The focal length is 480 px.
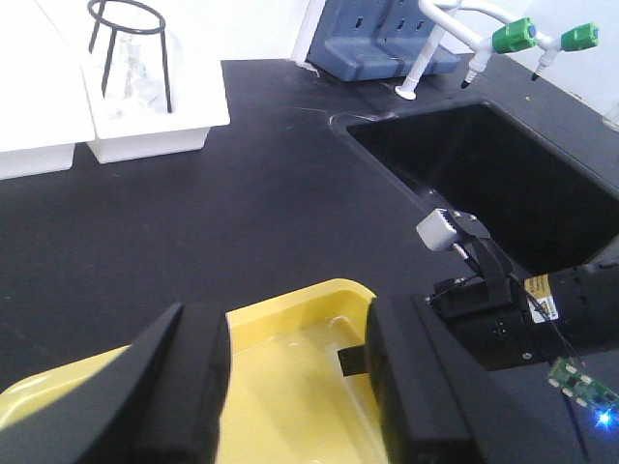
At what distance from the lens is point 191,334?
103 millimetres

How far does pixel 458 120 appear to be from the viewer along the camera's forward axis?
1.080 m

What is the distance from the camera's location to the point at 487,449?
68mm

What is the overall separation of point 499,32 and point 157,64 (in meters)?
0.475

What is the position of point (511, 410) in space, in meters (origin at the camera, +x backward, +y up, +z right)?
(-0.078, -0.032, 0.034)

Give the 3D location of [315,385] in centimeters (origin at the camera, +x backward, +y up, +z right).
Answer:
(-42.1, -15.3, 1.5)

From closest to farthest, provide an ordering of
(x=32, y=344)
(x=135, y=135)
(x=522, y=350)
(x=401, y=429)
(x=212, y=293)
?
(x=401, y=429)
(x=522, y=350)
(x=32, y=344)
(x=212, y=293)
(x=135, y=135)

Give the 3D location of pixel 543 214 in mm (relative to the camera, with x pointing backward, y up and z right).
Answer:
(-1054, -5, 535)

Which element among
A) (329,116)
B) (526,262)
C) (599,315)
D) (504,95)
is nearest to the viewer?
(599,315)

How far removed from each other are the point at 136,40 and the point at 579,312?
511 millimetres

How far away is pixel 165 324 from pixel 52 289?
35.5 cm

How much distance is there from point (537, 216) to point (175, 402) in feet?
3.684

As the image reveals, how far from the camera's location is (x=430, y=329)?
102 millimetres

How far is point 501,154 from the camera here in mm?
1101

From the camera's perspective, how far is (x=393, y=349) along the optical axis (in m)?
0.096

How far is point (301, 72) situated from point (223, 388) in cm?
83.4

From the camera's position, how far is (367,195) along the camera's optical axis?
0.666m

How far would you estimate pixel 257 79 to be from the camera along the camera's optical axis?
31.97 inches

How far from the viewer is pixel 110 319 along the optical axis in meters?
0.403

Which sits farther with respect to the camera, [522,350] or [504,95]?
[504,95]

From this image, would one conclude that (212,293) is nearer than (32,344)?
No

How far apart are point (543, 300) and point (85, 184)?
0.440 meters

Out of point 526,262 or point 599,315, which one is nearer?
point 599,315
